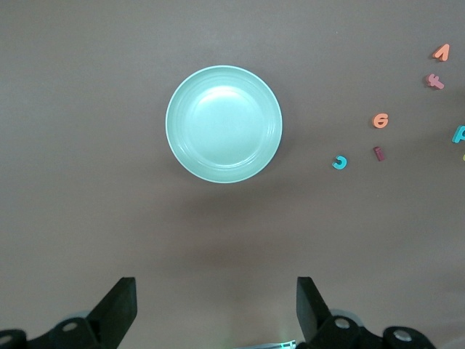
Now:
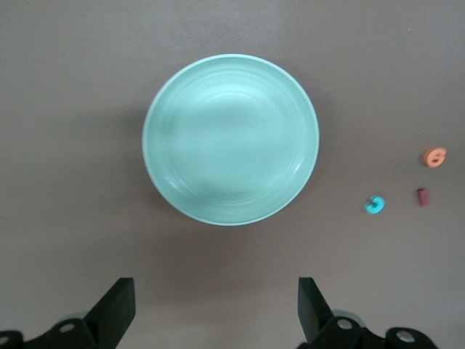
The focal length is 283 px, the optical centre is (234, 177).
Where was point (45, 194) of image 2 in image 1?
[108, 172]
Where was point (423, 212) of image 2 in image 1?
[383, 166]
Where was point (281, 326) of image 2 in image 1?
[283, 269]
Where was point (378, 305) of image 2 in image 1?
[362, 249]
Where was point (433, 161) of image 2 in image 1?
[379, 123]
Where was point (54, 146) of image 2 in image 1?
[112, 139]
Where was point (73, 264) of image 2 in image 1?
[127, 221]
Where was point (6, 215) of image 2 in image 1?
[86, 188]
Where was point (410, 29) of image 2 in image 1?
[337, 32]
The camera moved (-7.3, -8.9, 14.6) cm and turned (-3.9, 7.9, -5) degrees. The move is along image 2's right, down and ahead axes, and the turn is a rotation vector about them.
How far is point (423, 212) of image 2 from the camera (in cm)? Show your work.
In image 1: (383, 166)
Lens distortion: small
Corrected for the turn = (383, 166) rotated by (3.9, -7.9, 5) degrees = (338, 159)
Parallax in x = 338 − 423 = -85 px
Pixels from centre = 338 − 234 = 104 px
Depth = (focal length × move right − pixels from centre × move ahead) / parallax = (283 × (-7.3) − 104 × 14.6) / (-85) = (-2065.9 − 1518.4) / (-85) = -3584.3 / (-85) = 42.2 cm
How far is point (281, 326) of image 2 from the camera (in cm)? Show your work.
In image 1: (283, 269)
Lens distortion: small
Corrected for the turn = (283, 269) rotated by (3.9, -7.9, 5) degrees = (236, 249)
Parallax in y = 249 − 326 = -77 px
Pixels from centre = 249 − 177 = 72 px
Depth = (focal length × move down − pixels from centre × move ahead) / parallax = (283 × (-8.9) − 72 × 14.6) / (-77) = (-2518.7 − 1051.2) / (-77) = -3569.9 / (-77) = 46.4 cm
